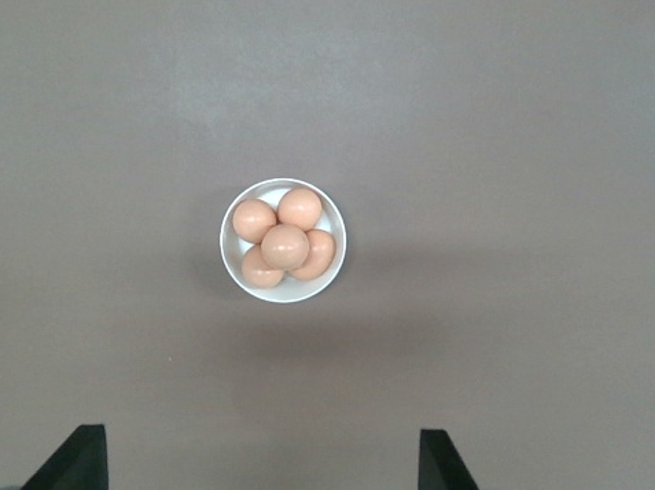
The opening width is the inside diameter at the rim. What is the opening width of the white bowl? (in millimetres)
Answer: 109 mm
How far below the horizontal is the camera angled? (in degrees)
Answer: 80 deg
